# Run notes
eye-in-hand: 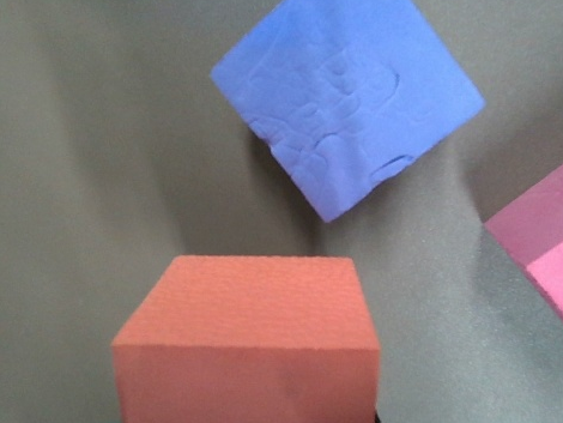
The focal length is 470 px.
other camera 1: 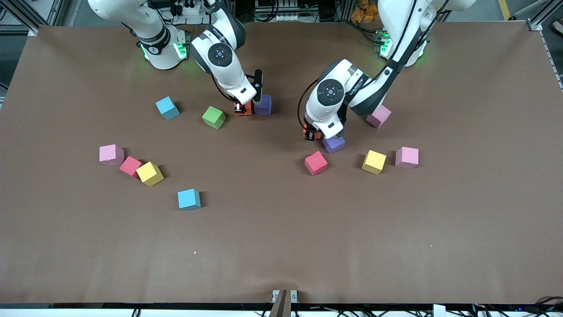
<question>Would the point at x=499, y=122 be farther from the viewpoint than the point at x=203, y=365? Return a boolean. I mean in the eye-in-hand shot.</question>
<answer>true</answer>
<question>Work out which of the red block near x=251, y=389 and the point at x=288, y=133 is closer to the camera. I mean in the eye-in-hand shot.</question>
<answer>the red block near x=251, y=389</answer>
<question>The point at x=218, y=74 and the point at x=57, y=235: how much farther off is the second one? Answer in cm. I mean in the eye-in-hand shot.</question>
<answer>roughly 9.0 centimetres</answer>
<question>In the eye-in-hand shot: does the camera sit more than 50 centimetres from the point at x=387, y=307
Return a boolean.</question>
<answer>false</answer>
